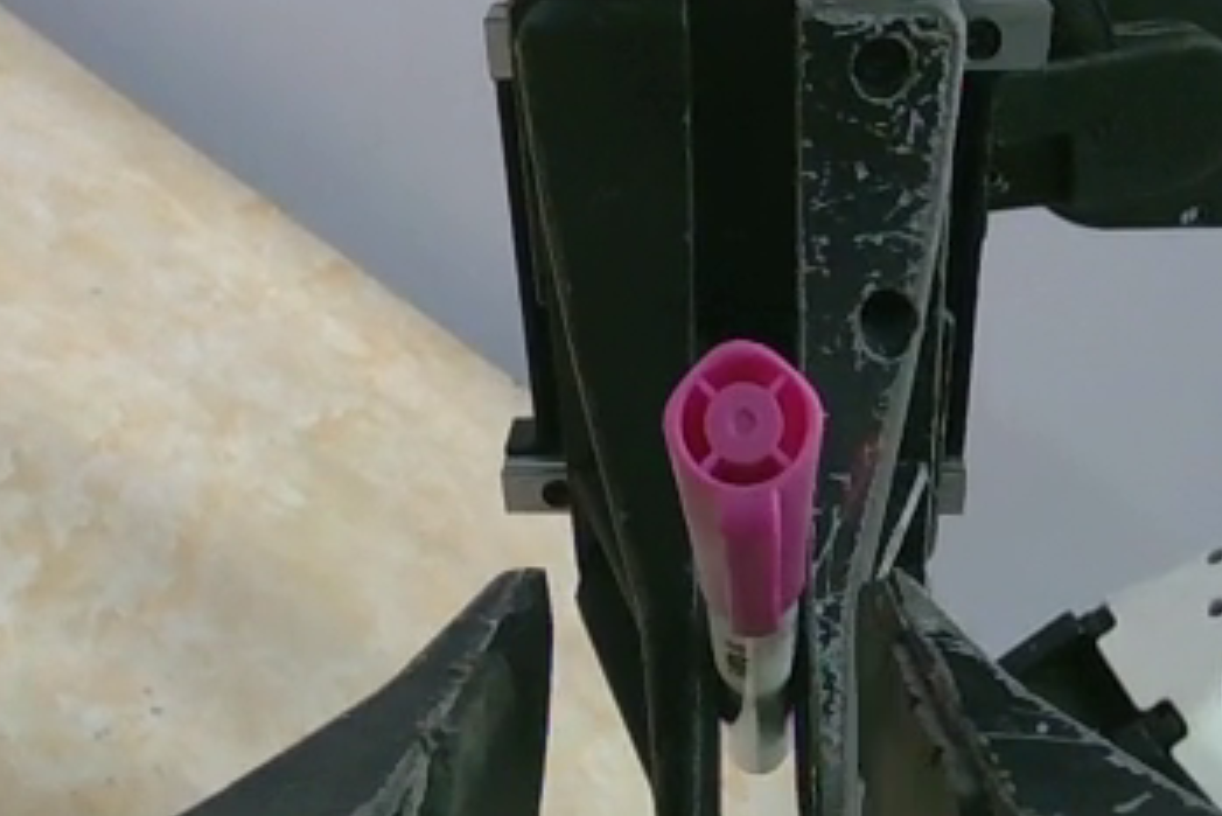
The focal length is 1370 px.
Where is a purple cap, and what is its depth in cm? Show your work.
Pixel: (744, 418)
Edges: (681, 488), (810, 488)
Apparent span = 810 - 681 = 129 px
Real span: about 1.1 cm
Distance = focal length * real span / apparent span = 1370 * 1.1 / 129 = 11.7 cm
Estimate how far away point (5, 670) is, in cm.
37.5
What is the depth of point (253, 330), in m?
0.596
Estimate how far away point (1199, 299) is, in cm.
69.3
